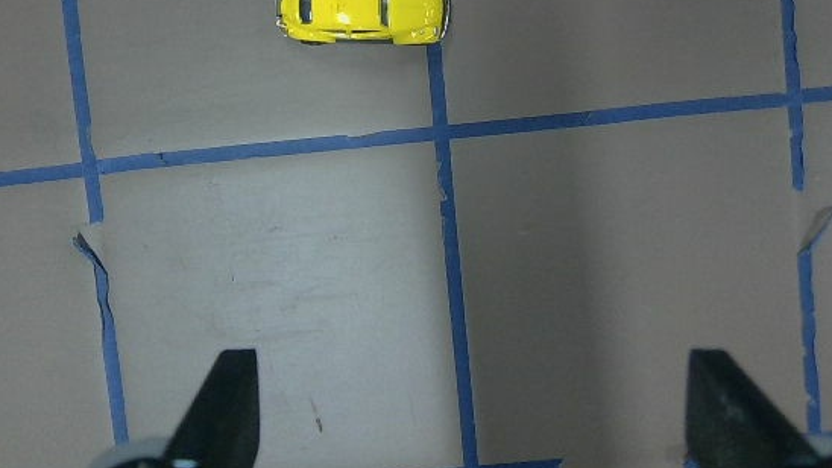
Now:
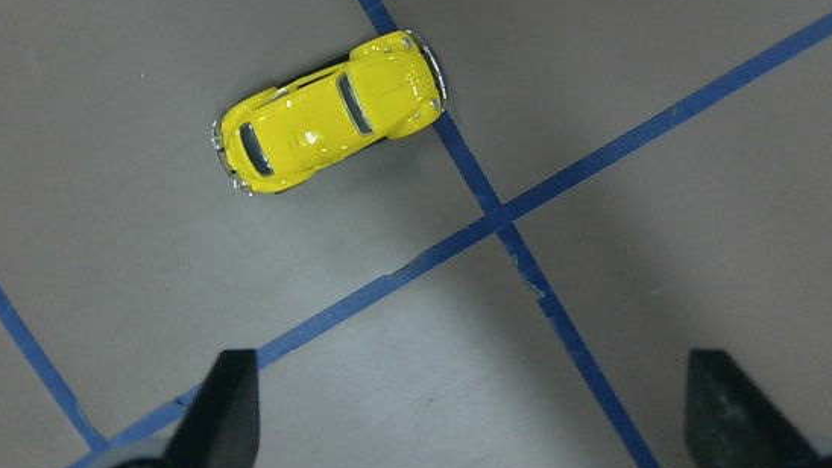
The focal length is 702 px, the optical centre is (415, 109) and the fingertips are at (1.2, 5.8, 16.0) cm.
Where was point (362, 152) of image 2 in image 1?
[371, 43]
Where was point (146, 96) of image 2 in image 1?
out of view
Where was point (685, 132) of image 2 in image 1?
[590, 133]
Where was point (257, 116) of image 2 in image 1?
out of view
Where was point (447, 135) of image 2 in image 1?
[432, 60]
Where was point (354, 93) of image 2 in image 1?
out of view
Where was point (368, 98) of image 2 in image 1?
[395, 3]
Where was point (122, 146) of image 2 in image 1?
out of view
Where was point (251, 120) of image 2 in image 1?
out of view
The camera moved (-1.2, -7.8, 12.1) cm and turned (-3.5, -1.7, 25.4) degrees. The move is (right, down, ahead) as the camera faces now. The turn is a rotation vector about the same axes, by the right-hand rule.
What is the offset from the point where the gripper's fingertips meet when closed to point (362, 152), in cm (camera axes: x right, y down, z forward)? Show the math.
In image 1: (371, 43)
Lens distortion: small
Corrected for the turn = (371, 43) rotated by (3.5, 1.7, -25.4) degrees = (357, 22)
Parallax in y = 22 − 152 = -130 px
Pixels from centre = 22 − 109 = -87 px
Depth = (focal length × move down − pixels from centre × move ahead) / parallax = (702 × (-7.8) − (-87) × 12.1) / (-130) = (-5475.6 − (-1052.7)) / (-130) = -4422.9 / (-130) = 34.0 cm
Right of the camera = (x − centre x) × depth / focal length = (362 − 415) × 34.0 / 702 = -2.6 cm
Down from the camera = (y − centre y) × depth / focal length = (152 − 109) × 34.0 / 702 = 2.1 cm
Offset = (right, down, depth) − fingertips = (-2.6, 2.1, 34.0) − (1.2, 5.8, 16.0) = (-3.8, -3.7, 18.0) cm
Between the fingers? no
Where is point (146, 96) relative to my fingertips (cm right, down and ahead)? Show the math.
In image 1: out of view, so can't triangulate
Depth by eye ≈ 34.0 cm
Right of the camera = (x − centre x) × depth / focal length = (146 − 415) × 34.0 / 702 = -13.0 cm
Down from the camera = (y − centre y) × depth / focal length = (96 − 109) × 34.0 / 702 = -0.6 cm
Offset = (right, down, depth) − fingertips = (-13.0, -0.6, 34.0) − (1.2, 5.8, 16.0) = (-14.2, -6.4, 18.0) cm
Between the fingers? no
